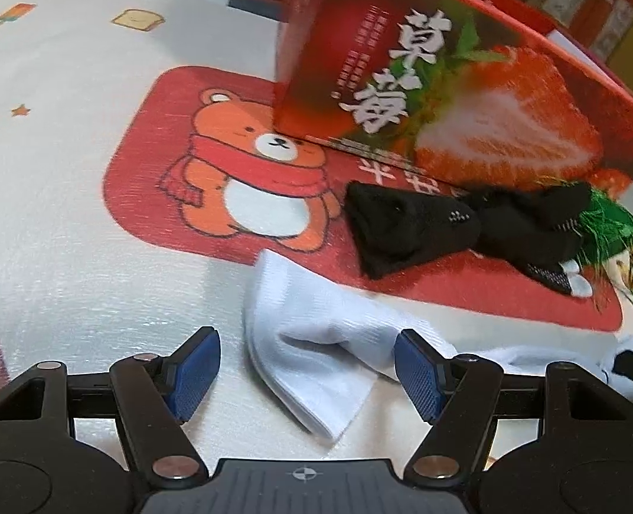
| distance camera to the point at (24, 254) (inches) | 6.0 |
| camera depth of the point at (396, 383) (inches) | 6.8 |
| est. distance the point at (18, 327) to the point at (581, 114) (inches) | 13.1 |
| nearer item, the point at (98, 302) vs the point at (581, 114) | point at (98, 302) |
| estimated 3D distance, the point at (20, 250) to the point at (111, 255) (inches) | 1.6 |
